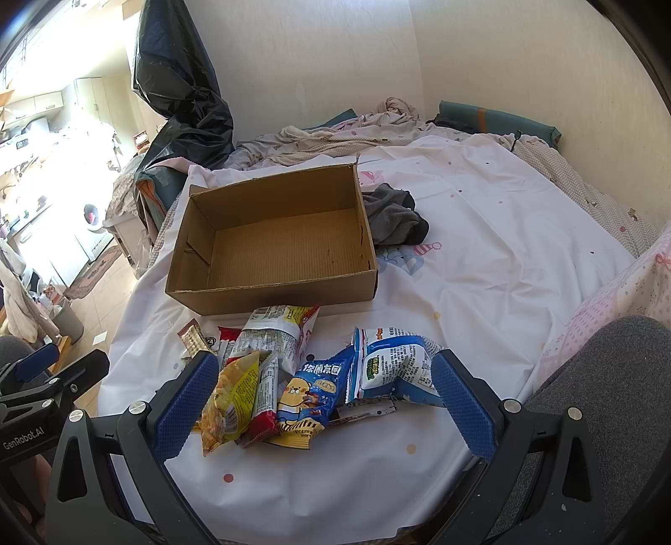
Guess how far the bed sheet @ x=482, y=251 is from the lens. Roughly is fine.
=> about 38 cm
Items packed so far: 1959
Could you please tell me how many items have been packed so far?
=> So far, 1959 items have been packed.
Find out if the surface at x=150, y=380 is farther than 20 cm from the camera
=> yes
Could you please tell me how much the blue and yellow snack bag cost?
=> Can't tell from the photo.
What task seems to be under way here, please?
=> Possibly packing items into a box.
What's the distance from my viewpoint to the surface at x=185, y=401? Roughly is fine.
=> about 8 cm
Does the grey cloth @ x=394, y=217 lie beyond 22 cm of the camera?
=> yes
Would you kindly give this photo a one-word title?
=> Snacks
